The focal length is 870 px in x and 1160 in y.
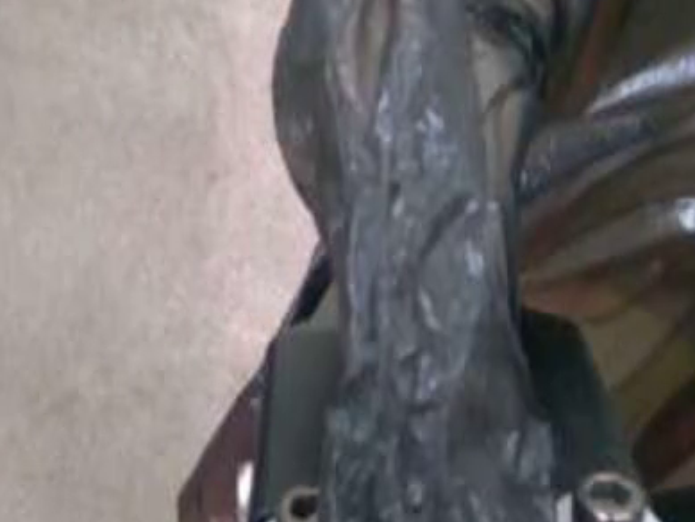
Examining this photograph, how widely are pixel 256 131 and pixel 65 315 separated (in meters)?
0.183

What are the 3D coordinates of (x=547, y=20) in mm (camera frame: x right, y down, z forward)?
(29, -27, 130)

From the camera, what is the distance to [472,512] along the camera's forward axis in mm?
96

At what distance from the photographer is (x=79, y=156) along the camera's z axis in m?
0.606

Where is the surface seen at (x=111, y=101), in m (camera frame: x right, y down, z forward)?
(-0.173, -0.088, 0.635)

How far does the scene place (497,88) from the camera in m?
0.120

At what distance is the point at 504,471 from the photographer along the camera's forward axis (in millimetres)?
98

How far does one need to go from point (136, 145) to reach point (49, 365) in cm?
14.8

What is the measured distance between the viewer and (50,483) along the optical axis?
49.7cm

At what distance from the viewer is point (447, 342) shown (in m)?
0.101

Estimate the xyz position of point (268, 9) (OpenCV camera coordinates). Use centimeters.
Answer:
(-6.6, -15.5, 72.1)

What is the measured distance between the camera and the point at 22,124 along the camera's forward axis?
1.984 feet

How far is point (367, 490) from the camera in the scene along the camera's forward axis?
10.1 cm

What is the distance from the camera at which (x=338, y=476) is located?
0.102 m
